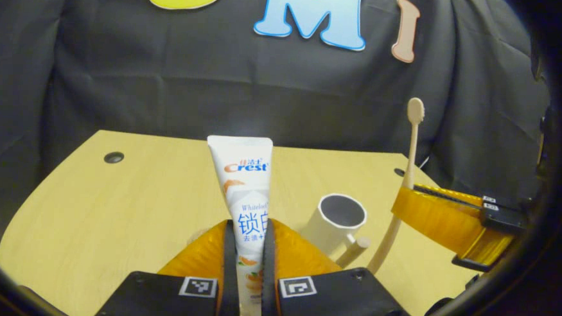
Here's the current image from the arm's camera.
Give me the range from the camera to point column 383, row 23.
A) 59.4 centimeters
B) 29.4 centimeters
C) 119.8 centimeters
Answer:
A)
What's the distance to point column 333, row 160 from the camera position?
A) 62.0 centimeters
B) 120.1 centimeters
Answer:
A)
Let me know the depth of point column 201, row 105.
A) 145.3 centimeters
B) 303.9 centimeters
C) 69.4 centimeters
Answer:
C)
Along the viewing direction, how far away is point column 214, row 131?
A) 75.4 centimeters
B) 37.5 centimeters
Answer:
A)
